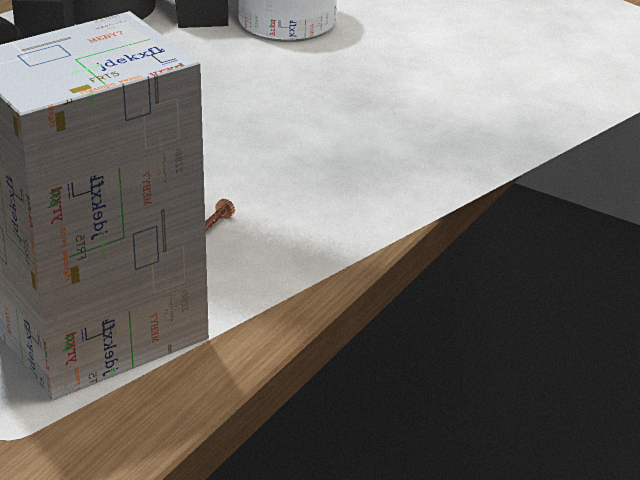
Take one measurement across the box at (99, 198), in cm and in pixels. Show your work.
Physical size ≈ 18.0 cm
Edges: (95, 20), (105, 379)
Apparent size = sqrt((105 - 95)^2 + (379 - 20)^2) = 359 px
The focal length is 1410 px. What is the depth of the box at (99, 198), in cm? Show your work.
Depth = focal length * physical size / apparent size = 1410 * 18.0 / 359 = 70.7 cm
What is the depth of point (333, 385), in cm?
207.0
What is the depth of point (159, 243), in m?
0.693
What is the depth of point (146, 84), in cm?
64.2
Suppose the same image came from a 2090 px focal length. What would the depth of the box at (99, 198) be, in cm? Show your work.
Depth = focal length * physical size / apparent size = 2090 * 18.0 / 359 = 104.8 cm
